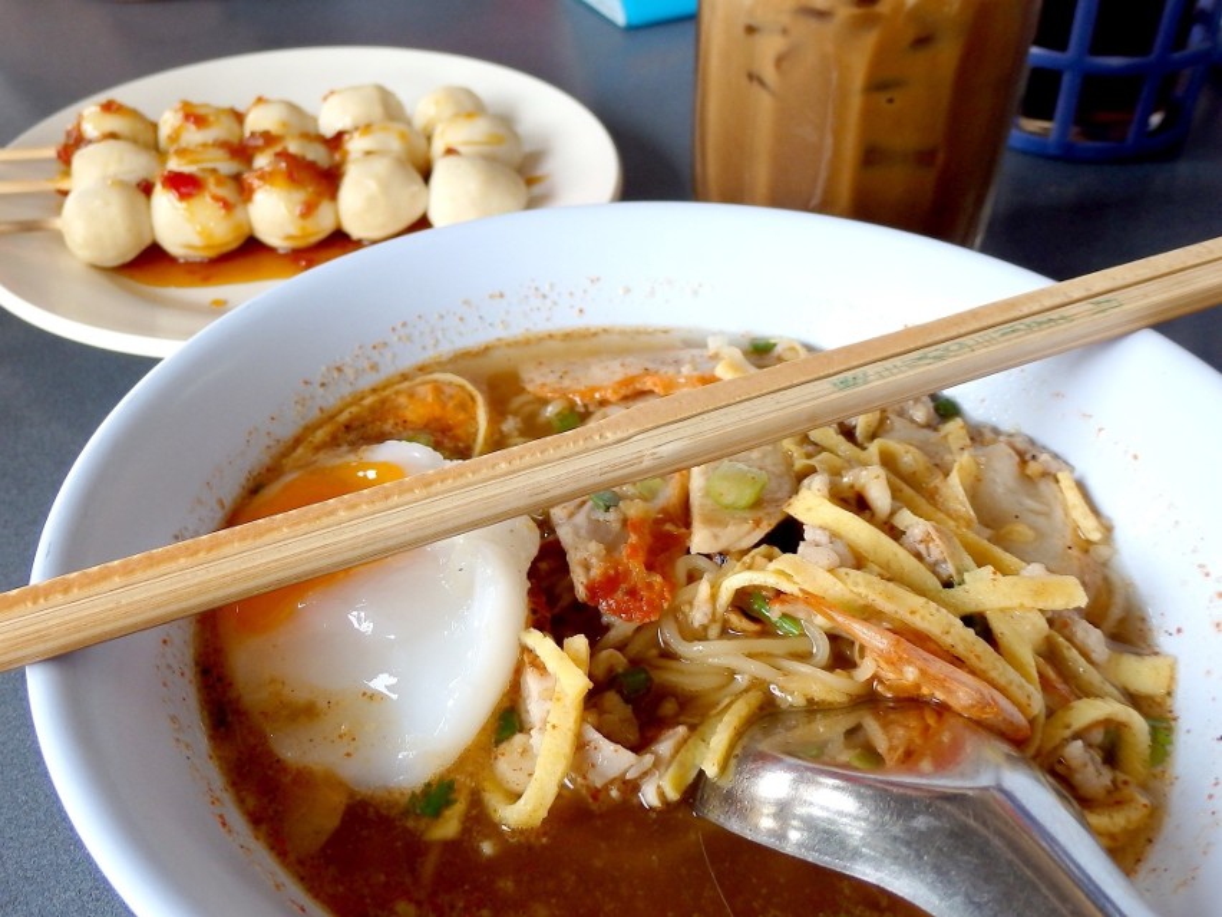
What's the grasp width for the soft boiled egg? approximately 49 mm
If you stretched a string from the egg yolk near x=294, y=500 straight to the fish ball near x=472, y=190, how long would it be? approximately 117 mm
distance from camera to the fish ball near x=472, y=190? approximately 320 mm
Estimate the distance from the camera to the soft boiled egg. approximately 213 mm
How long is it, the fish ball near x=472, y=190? approximately 22 mm
